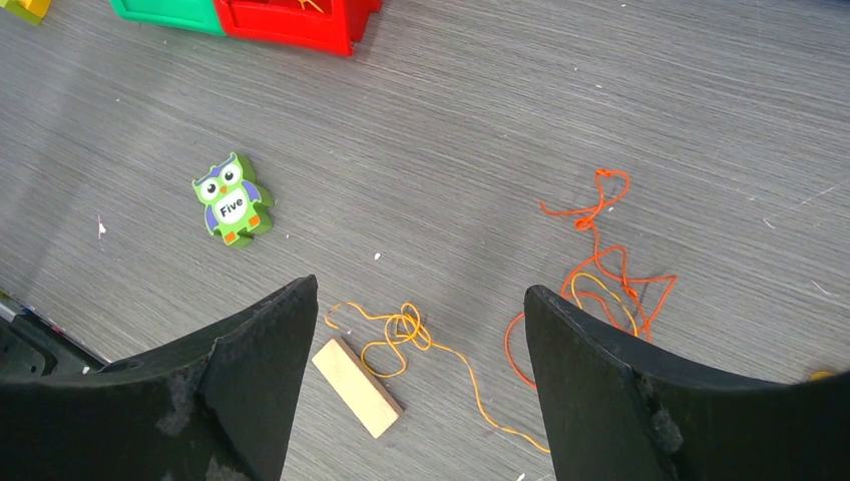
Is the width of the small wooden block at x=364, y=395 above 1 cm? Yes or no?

Yes.

